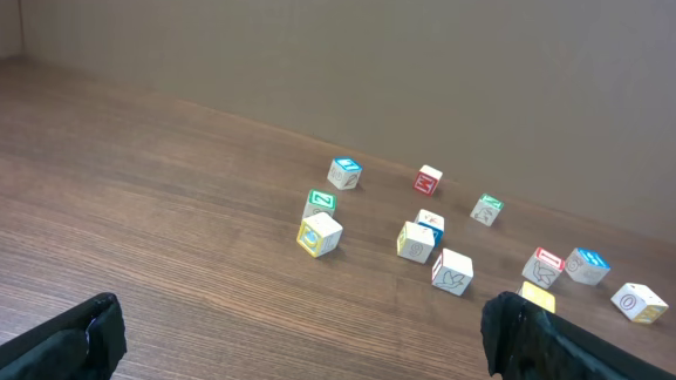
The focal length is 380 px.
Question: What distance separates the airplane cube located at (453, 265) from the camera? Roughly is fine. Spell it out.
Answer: Three hundred seventy-five millimetres.

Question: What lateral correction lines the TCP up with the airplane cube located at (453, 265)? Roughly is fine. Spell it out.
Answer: Right: one hundred forty-two millimetres.

